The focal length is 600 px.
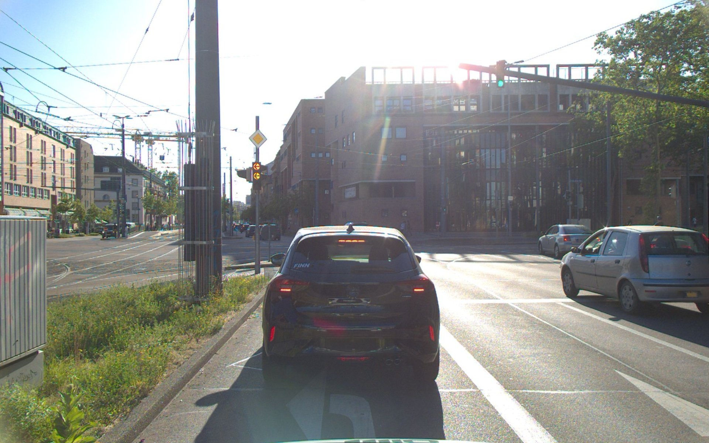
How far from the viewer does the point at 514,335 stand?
8159 millimetres

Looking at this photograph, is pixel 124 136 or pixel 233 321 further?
pixel 124 136

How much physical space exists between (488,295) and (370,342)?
301 inches

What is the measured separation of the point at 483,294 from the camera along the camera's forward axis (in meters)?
12.8

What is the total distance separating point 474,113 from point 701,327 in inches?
2712

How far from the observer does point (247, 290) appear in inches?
432

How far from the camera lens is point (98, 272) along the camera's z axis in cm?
2078

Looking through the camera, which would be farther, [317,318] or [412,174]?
[412,174]

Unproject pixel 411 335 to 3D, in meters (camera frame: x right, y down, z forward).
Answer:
(0.46, 1.00, 5.31)

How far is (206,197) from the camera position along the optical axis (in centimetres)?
1032

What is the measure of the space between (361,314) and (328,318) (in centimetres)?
30

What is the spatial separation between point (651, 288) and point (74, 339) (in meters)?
8.46

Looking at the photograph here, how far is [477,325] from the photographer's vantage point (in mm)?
8998

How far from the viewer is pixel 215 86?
1084 centimetres

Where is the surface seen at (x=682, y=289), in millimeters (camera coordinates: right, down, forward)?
(5067, 1077, 9390)

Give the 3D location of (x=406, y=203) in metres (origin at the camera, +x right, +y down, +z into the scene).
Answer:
(5.77, -1.75, 74.72)

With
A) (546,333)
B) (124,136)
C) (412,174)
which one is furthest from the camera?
(412,174)

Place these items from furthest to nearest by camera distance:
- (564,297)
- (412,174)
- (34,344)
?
(412,174) > (564,297) > (34,344)

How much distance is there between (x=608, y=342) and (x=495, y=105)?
74.8m

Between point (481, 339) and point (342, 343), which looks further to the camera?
point (481, 339)

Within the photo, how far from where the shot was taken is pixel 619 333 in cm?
845

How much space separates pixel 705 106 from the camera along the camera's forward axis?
20.7m

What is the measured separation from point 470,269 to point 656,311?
407 inches
